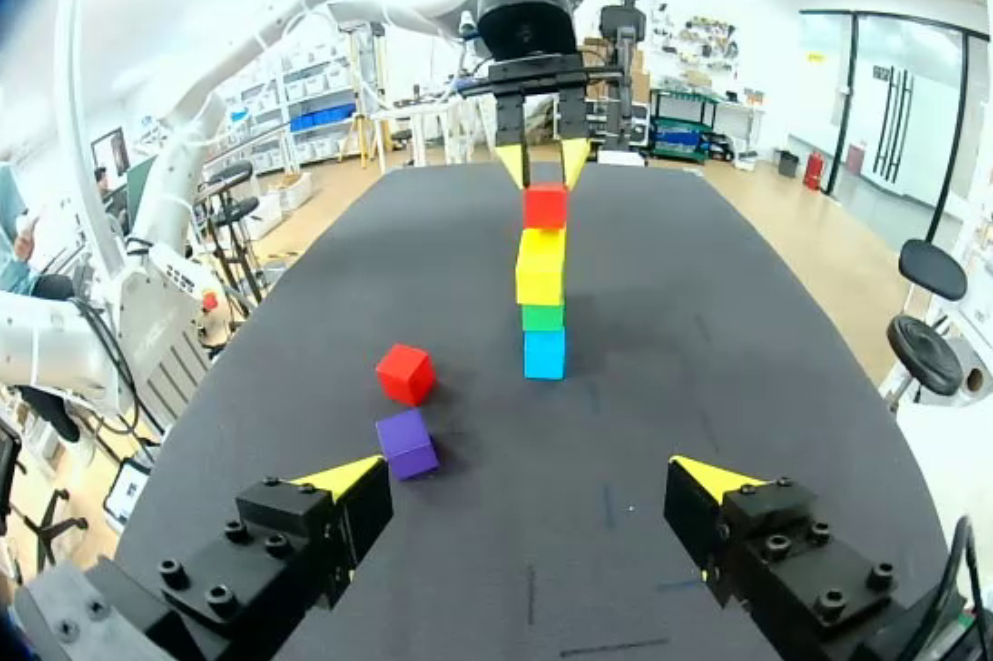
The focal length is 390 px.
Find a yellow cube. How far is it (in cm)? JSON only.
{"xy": [540, 267], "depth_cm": 25.4}
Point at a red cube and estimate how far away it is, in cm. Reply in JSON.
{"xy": [407, 376], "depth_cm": 25.4}
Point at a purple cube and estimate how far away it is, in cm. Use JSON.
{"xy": [407, 445], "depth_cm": 21.0}
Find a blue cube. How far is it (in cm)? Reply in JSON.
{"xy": [543, 358], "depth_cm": 28.9}
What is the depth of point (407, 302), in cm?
37.3
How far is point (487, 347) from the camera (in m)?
0.322
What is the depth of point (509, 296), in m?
0.380
